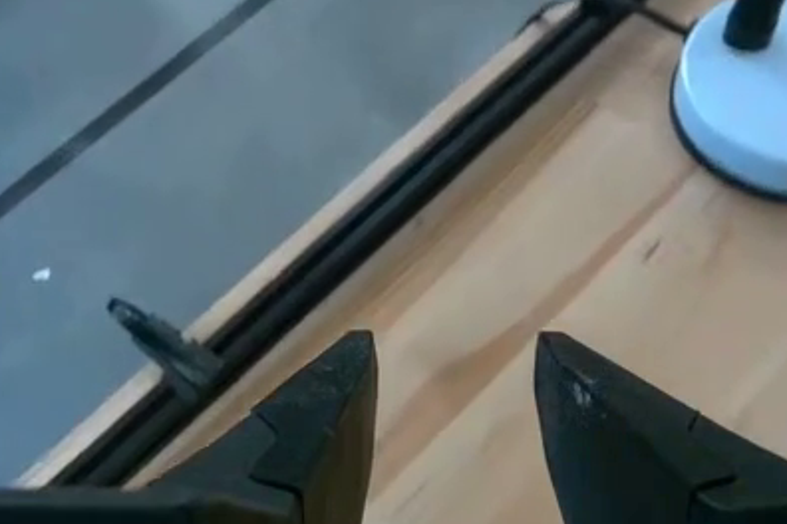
how far forward along the approach axis is the black frame rail near column 154, row 419 relative to the finger tips 172 mm.
Alignment to the black frame rail near column 154, row 419, two components please: lateral and vertical. 134 mm left / 130 mm down.
